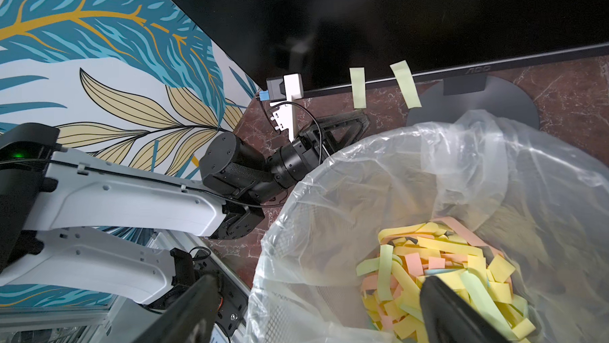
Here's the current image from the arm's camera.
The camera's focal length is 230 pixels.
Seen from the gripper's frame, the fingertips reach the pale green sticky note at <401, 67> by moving 10.1 cm right, 5.5 cm up and 23.9 cm forward.
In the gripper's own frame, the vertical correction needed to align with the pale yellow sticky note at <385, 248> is 15.9 cm down.
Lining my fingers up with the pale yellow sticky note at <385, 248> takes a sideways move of 9.2 cm right.
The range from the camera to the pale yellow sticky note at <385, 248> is 31.5 cm.
